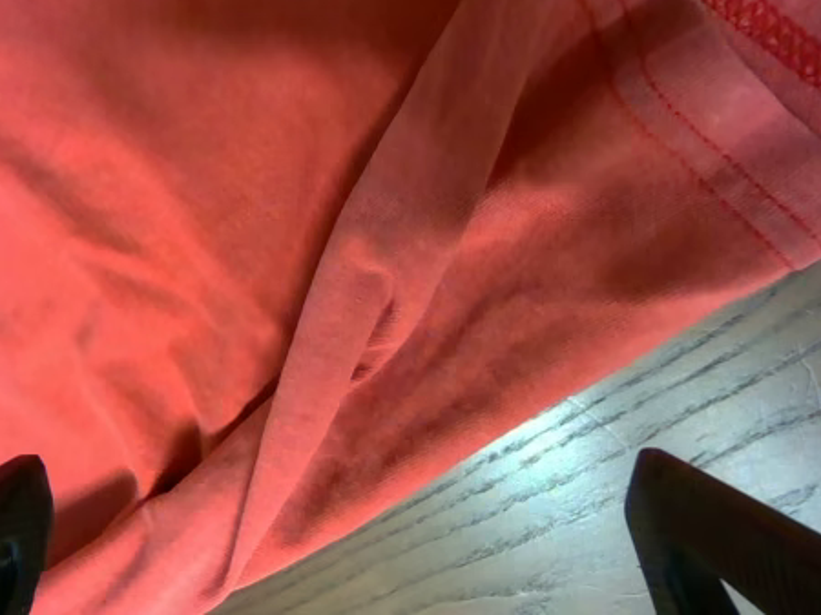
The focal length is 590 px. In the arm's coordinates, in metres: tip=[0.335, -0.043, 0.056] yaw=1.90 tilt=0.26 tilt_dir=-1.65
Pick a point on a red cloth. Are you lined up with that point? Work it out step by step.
Red cloth: at (223, 221)
Going straight down, the gripper lands at: (394, 340)
Error right in the image ≈ -0.046 m
Error up in the image ≈ 0.028 m
Image right, in the arm's axes = (cos(yaw), sin(yaw)) = (cos(1.90), sin(1.90)) = (-0.323, 0.946)
Image up, in the arm's axes = (-sin(yaw), cos(yaw)) = (-0.946, -0.323)
Move = error right · image right + error up · image up = -0.046 · (-0.323, 0.946) + 0.028 · (-0.946, -0.323) = (-0.012, -0.053) m
Target = tip + move = (0.335, -0.043) + (-0.012, -0.053) = (0.323, -0.096) m
Length of the move = √((-0.012)² + (-0.053)²) = 0.054 m
Lined up (within 0.02 m)? 0.054 ≥ 0.02, so no
